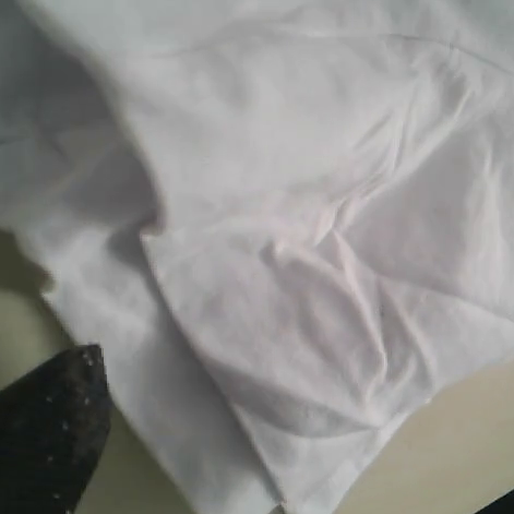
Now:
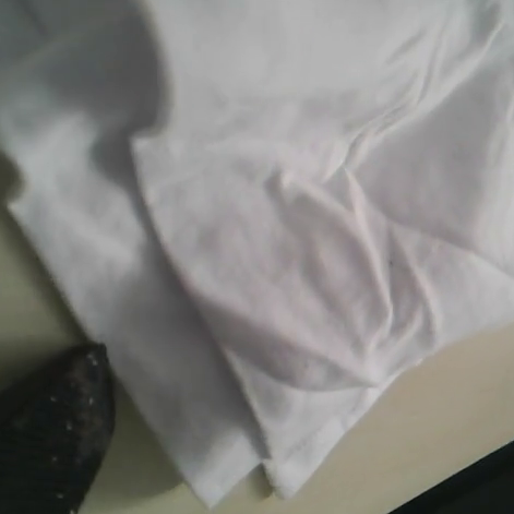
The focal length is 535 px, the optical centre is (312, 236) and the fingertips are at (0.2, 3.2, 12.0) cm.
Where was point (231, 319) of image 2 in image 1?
[235, 377]
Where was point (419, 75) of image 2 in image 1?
[393, 147]
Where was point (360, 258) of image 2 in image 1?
[352, 311]
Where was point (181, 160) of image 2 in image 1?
[184, 243]
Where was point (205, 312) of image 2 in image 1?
[213, 372]
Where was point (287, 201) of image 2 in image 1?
[281, 266]
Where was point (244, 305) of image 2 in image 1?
[248, 362]
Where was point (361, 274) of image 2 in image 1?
[354, 326]
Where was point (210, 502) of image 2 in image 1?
out of view
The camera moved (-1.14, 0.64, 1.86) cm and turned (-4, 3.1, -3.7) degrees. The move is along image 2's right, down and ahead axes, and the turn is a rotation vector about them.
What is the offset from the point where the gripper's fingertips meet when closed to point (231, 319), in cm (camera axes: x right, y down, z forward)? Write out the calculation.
In image 1: (235, 377)
Lens distortion: small
With the camera's turn undone = (235, 377) rotated by (4, -3.1, 3.7) degrees = (199, 333)
Parallax in x = 199 - 231 = -32 px
Pixels from centre = 199 - 312 = -113 px
Depth = (focal length · move right - pixels from centre · move ahead) / parallax = (535 · (-1.14) - (-113) · 1.86) / (-32) = (-609.9 - (-210.18)) / (-32) = -399.72 / (-32) = 12.5 cm
Right of the camera = (x - centre x) · depth / focal length = (231 - 312) · 12.5 / 535 = -1.9 cm
Down from the camera = (y - centre y) · depth / focal length = (319 - 236) · 12.5 / 535 = 1.9 cm
Offset = (right, down, depth) - fingertips = (-1.9, 1.9, 12.5) - (0.2, 3.2, 12.0) = (-2.1, -1.3, 0.5) cm
Between the fingers? maybe
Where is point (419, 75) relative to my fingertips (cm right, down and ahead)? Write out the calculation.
In image 1: (393, 147)
Lens distortion: small
With the camera's turn undone = (393, 147) rotated by (4, -3.1, 3.7) degrees = (371, 113)
Parallax in x = 371 - 419 = -48 px
Pixels from centre = 371 - 312 = 59 px
Depth = (focal length · move right - pixels from centre · move ahead) / parallax = (535 · (-1.14) - 59 · 1.86) / (-48) = (-609.9 - 109.74) / (-48) = -719.64 / (-48) = 15.0 cm
Right of the camera = (x - centre x) · depth / focal length = (419 - 312) · 15.0 / 535 = 3.0 cm
Down from the camera = (y - centre y) · depth / focal length = (75 - 236) · 15.0 / 535 = -4.5 cm
Offset = (right, down, depth) - fingertips = (3.0, -4.5, 15.0) - (0.2, 3.2, 12.0) = (2.8, -7.7, 3.0) cm
Between the fingers? no
